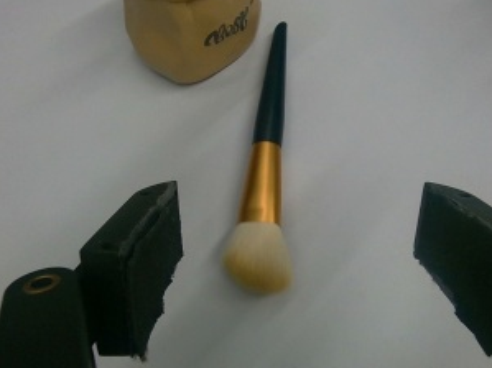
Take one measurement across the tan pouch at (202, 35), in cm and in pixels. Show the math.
True size ≈ 7.6 cm
Opposite edges: (129, 35), (254, 35)
Apparent size = 254 - 129 = 125 px
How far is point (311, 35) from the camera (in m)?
0.25
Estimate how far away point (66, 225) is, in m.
0.19
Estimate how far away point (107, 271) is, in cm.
6.6
